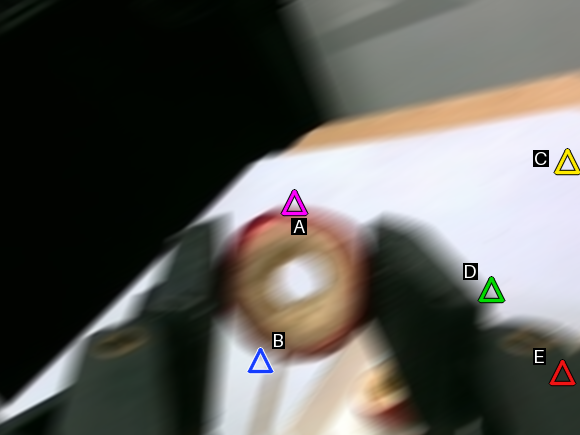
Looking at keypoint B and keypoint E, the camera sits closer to keypoint E.
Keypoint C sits 32 cm from the camera.
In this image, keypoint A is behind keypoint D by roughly 21 cm.
